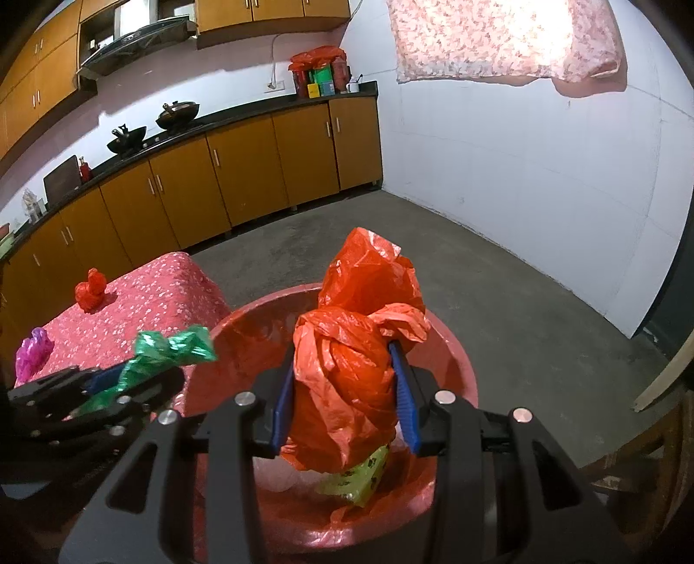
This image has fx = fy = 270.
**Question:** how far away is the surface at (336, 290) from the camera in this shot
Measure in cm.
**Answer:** Around 12.3 cm

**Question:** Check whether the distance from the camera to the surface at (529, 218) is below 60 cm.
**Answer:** No

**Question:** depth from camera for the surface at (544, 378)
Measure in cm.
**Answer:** Around 62.3 cm

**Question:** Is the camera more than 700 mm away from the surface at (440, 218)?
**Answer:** Yes

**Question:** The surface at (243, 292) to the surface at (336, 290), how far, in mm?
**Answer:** Around 1142 mm

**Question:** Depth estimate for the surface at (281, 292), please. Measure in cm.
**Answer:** Around 31.7 cm

